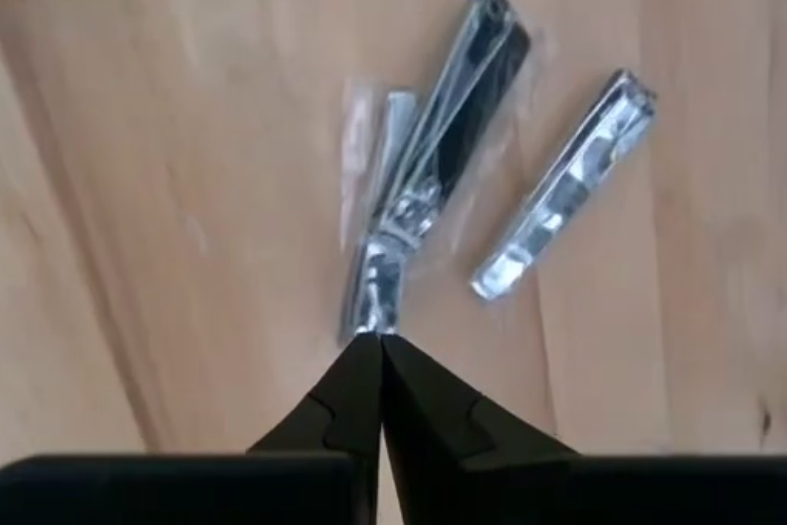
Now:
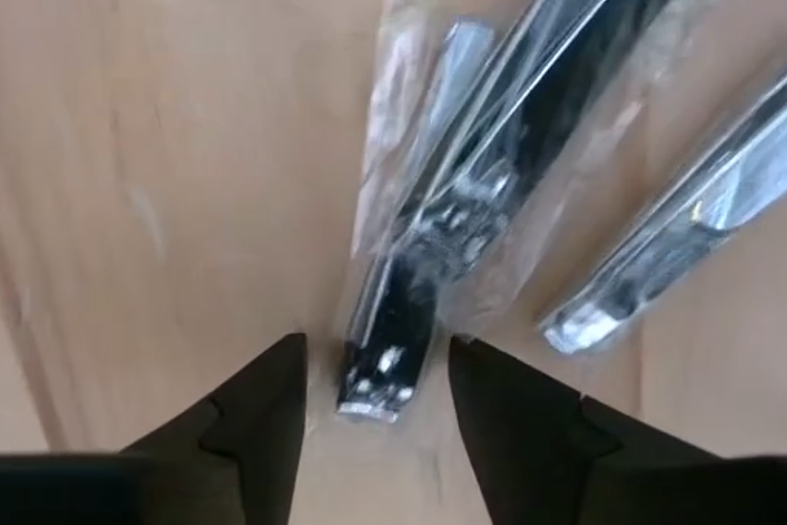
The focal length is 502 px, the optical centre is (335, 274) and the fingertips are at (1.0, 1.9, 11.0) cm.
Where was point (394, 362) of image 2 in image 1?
[378, 316]
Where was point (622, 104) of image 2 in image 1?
[502, 130]
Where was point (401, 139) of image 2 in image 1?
[366, 168]
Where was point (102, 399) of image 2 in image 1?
[172, 375]
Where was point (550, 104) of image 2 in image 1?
[456, 139]
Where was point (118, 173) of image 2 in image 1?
[175, 204]
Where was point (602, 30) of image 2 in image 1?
[482, 90]
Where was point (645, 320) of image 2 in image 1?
[537, 273]
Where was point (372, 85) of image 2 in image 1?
[342, 134]
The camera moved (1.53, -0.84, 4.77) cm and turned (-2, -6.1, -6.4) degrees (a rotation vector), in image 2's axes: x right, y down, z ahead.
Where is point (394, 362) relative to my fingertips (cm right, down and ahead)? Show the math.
Match in image 1: (378, 316)
Lens distortion: small
Without the rotation = (378, 316) rotated by (2, 6.1, 6.4) degrees = (428, 306)
Disparity in y = 306 - 362 = -56 px
Pixels from centre = 306 - 274 = 32 px
Depth = (focal length * move down - pixels from centre * move ahead) / disparity = (502 * (-0.84) - 32 * 4.77) / (-56) = (-421.68 - 152.64) / (-56) = -574.32 / (-56) = 10.3 cm
Right of the camera = (x - centre x) * depth / focal length = (394 - 335) * 10.3 / 502 = 1.2 cm
Down from the camera = (y - centre y) * depth / focal length = (362 - 274) * 10.3 / 502 = 1.8 cm
Offset = (right, down, depth) - fingertips = (1.2, 1.8, 10.3) - (1.0, 1.9, 11.0) = (0.2, -0.1, -0.7) cm
Between the fingers? yes
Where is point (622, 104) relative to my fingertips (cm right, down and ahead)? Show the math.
Match in image 1: (502, 130)
Lens distortion: small
Without the rotation = (502, 130) rotated by (2, 6.1, 6.4) degrees = (583, 128)
Disparity in x = 583 - 622 = -39 px
Pixels from centre = 583 - 335 = 248 px
Depth = (focal length * move right - pixels from centre * move ahead) / disparity = (502 * 1.53 - 248 * 4.77) / (-39) = (768.06 - 1182.96) / (-39) = -414.9 / (-39) = 10.6 cm
Right of the camera = (x - centre x) * depth / focal length = (622 - 335) * 10.6 / 502 = 6.1 cm
Down from the camera = (y - centre y) * depth / focal length = (104 - 274) * 10.6 / 502 = -3.6 cm
Offset = (right, down, depth) - fingertips = (6.1, -3.6, 10.6) - (1.0, 1.9, 11.0) = (5.1, -5.5, -0.4) cm
Between the fingers? no
